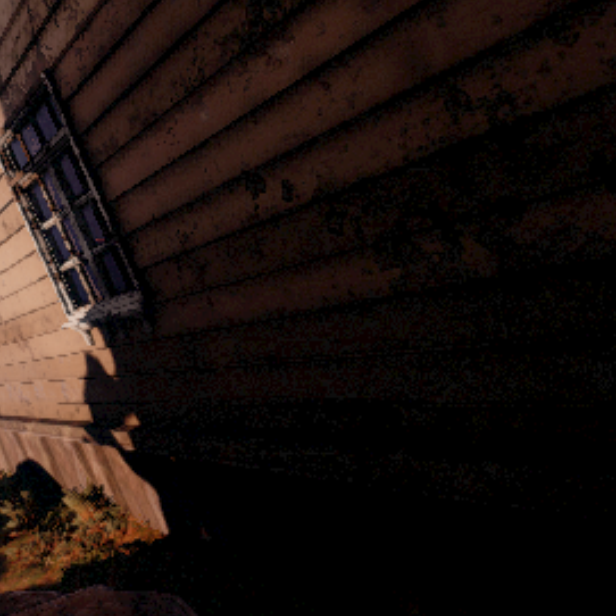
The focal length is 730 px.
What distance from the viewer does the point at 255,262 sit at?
3269 mm

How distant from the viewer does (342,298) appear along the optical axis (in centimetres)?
295

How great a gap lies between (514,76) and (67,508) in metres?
6.54

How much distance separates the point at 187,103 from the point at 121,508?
4.58 m

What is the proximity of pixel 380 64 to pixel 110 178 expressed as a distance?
6.99 feet

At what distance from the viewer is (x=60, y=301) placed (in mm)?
5246

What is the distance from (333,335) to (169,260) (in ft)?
3.91

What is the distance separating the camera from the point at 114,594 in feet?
11.7

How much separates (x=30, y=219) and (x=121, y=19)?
237 centimetres

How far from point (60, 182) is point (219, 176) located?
6.20 ft

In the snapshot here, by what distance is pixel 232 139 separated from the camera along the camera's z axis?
9.90ft

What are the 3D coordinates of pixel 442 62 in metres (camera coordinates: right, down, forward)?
(0.38, -0.72, 2.14)

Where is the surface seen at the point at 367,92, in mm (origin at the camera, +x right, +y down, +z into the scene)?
(189, -715, 2389)

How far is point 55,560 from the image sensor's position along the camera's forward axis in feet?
20.6

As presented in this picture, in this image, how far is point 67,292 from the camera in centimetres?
524

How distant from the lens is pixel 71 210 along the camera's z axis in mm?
4619

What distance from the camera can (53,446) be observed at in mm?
7632

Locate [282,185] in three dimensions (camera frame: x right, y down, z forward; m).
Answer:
(-0.11, -0.50, 2.91)
